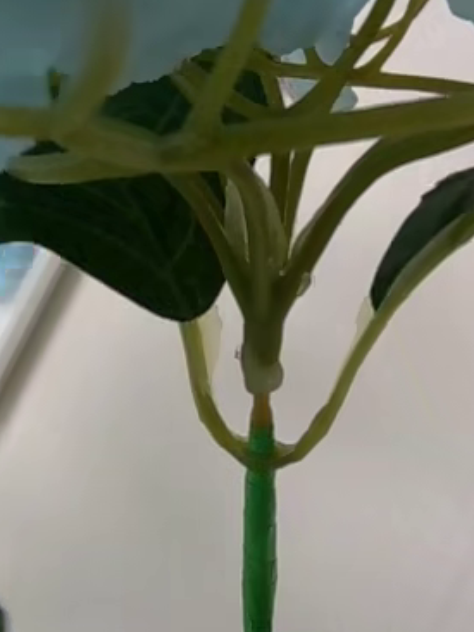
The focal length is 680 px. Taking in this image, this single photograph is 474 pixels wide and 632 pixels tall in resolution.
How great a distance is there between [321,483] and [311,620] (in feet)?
0.275

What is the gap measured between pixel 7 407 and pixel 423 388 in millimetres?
482

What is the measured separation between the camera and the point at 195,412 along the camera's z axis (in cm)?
53.4

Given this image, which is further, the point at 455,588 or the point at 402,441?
the point at 402,441

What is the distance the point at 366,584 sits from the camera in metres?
0.396

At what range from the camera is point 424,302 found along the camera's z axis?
0.426 metres

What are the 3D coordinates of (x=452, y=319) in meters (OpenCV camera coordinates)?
(0.131, 0.002, 0.410)

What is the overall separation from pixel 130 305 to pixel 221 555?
0.256 m

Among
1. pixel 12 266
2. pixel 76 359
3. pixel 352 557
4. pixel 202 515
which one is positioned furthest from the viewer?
pixel 12 266

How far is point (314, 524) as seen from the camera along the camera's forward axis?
432mm

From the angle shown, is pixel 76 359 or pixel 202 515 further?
pixel 76 359

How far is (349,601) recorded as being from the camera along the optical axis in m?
0.400

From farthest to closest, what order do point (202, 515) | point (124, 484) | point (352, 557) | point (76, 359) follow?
point (76, 359), point (124, 484), point (202, 515), point (352, 557)

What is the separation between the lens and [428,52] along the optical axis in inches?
19.00

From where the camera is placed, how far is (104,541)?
561 mm

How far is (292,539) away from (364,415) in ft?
0.310

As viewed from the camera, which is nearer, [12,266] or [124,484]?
[124,484]

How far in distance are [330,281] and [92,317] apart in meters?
0.282

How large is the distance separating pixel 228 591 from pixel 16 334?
366mm

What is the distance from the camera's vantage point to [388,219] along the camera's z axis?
1.520 feet

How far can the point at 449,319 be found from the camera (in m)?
0.411

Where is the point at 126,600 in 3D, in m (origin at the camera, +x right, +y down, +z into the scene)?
(-0.086, 0.222, 0.524)

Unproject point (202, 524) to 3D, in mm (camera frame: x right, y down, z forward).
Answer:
(-25, 153, 495)
